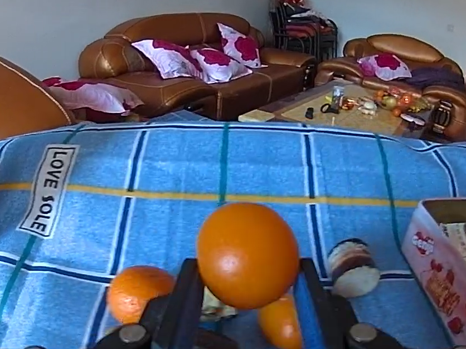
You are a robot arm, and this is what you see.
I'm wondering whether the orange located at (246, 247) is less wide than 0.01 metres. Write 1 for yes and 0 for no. 0
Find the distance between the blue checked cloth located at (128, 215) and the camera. 0.266 metres.
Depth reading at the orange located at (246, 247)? 0.103 metres.
